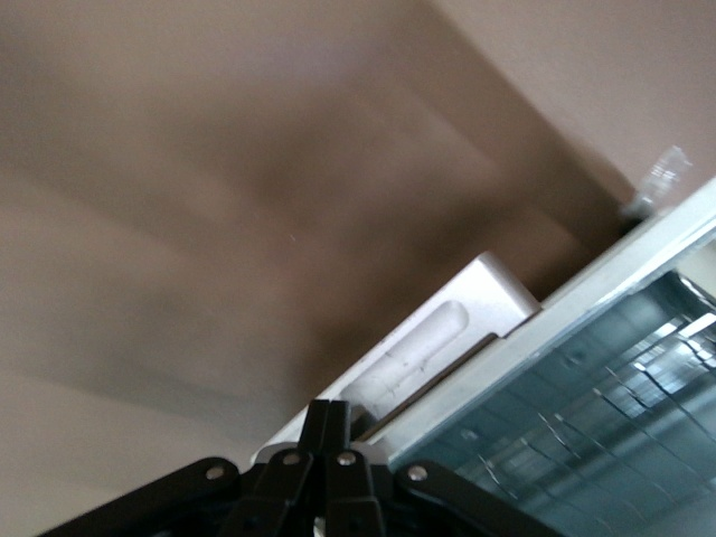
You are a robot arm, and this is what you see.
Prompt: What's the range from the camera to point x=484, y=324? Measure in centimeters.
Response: 20.0 centimetres

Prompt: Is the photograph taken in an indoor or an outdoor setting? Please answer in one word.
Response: Indoor

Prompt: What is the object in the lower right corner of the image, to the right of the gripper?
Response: A glass panel with wire racks visible behind it

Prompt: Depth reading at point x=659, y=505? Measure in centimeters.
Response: 31.0 centimetres

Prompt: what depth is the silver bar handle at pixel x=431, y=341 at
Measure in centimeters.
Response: 21.0 centimetres

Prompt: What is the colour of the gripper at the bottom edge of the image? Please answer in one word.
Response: Black

